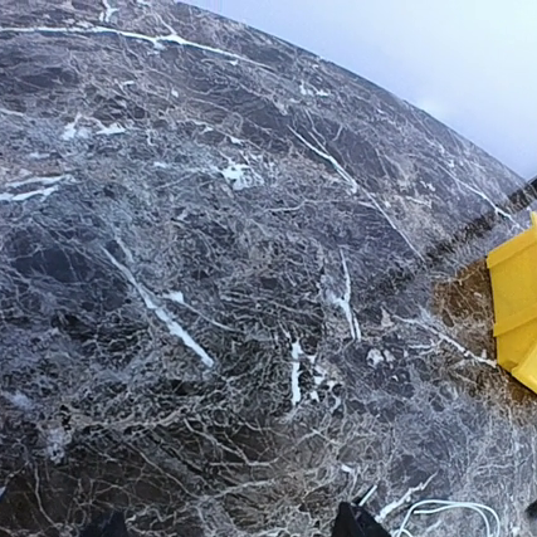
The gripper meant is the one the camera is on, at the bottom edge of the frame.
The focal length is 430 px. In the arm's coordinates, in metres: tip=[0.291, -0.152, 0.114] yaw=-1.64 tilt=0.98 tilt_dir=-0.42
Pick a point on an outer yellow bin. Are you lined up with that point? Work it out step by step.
Outer yellow bin: pixel (536, 277)
Spot straight below the gripper: (127, 519)
Error right in the image ≈ 0.355 m
Error up in the image ≈ 0.184 m
Image right, in the arm's axes = (cos(yaw), sin(yaw)) = (cos(-1.64), sin(-1.64)) = (-0.069, -0.998)
Image up, in the arm's axes = (-sin(yaw), cos(yaw)) = (0.998, -0.069)
Move = error right × image right + error up × image up = 0.355 × (-0.069, -0.998) + 0.184 × (0.998, -0.069) = (0.159, -0.367) m
New position = tip + move = (0.291, -0.152) + (0.159, -0.367) = (0.450, -0.519) m
Length of the move = √(0.159² + (-0.367)²) = 0.400 m
Lined up (within 0.02 m)? 0.400 ≥ 0.02, so no
